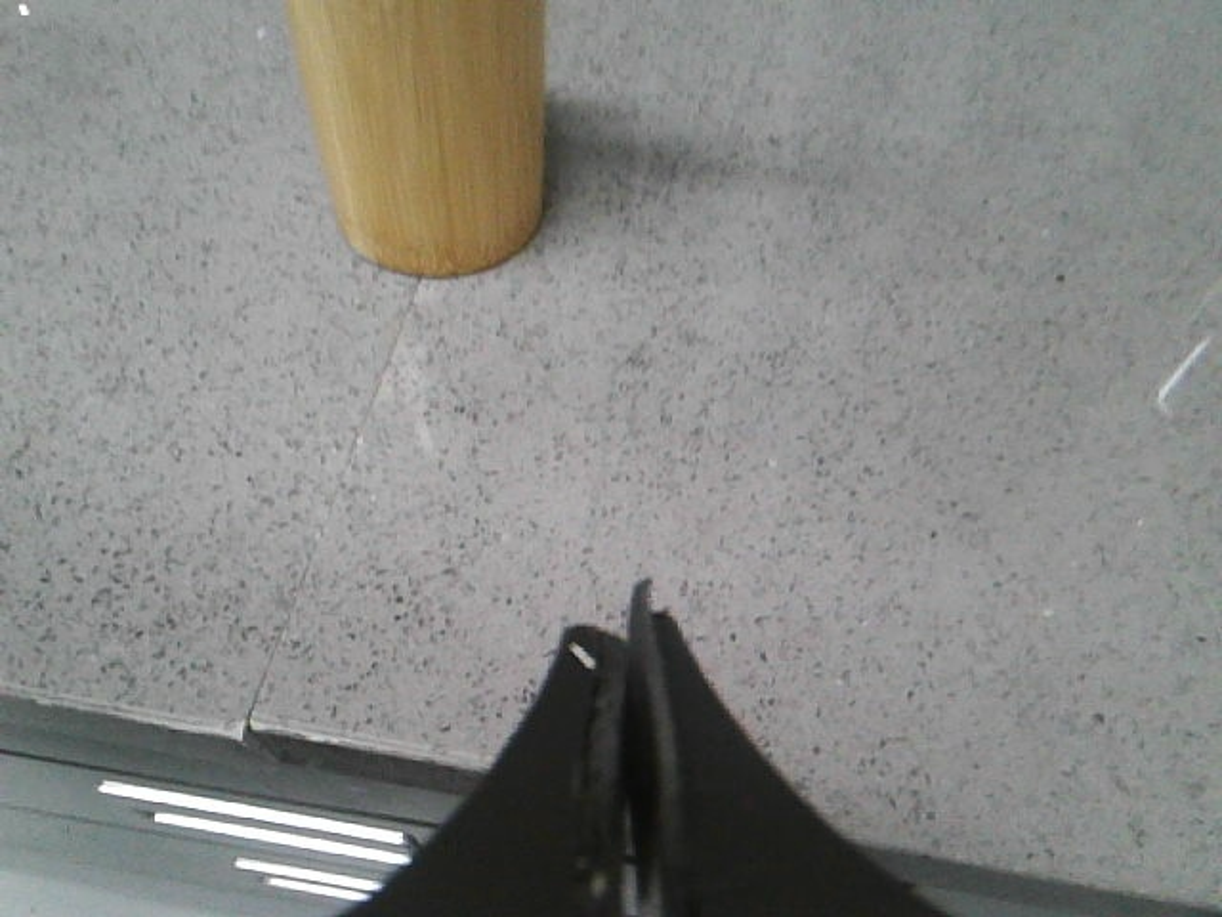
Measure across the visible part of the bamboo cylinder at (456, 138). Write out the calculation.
Real span ≈ 7.5 cm
Edge pixels: (317, 138), (543, 138)
Apparent span = 543 − 317 = 226 px
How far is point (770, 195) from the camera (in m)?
0.378
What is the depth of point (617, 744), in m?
0.089
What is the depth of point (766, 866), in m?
0.066
